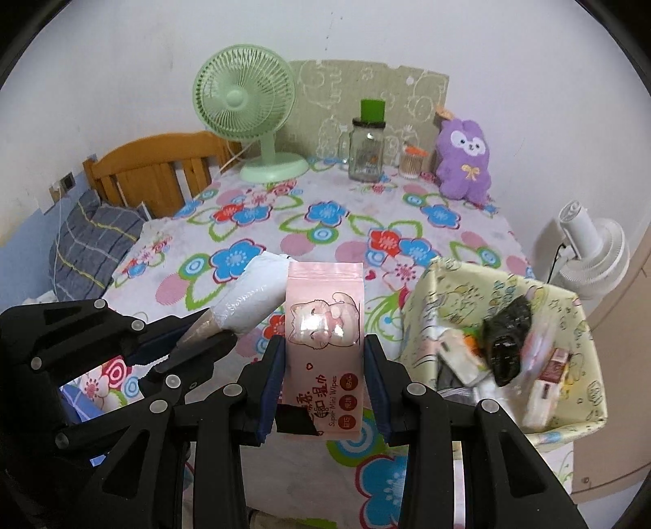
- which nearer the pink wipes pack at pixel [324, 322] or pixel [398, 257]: pink wipes pack at pixel [324, 322]
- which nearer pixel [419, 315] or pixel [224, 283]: pixel [419, 315]
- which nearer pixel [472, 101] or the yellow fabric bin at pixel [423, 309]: yellow fabric bin at pixel [423, 309]
